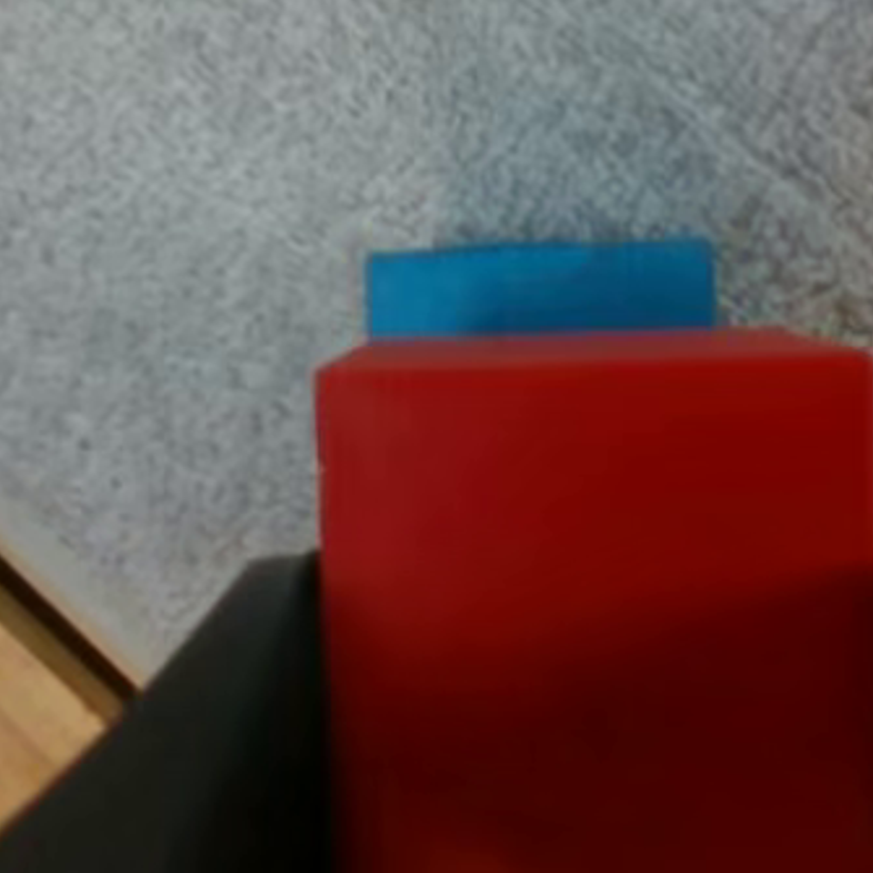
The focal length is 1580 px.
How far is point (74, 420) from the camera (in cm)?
23.3
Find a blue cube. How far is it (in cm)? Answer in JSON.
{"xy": [538, 290], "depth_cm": 18.2}
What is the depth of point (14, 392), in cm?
23.4
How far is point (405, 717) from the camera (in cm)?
11.6
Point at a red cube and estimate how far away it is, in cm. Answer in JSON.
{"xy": [598, 592], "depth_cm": 11.5}
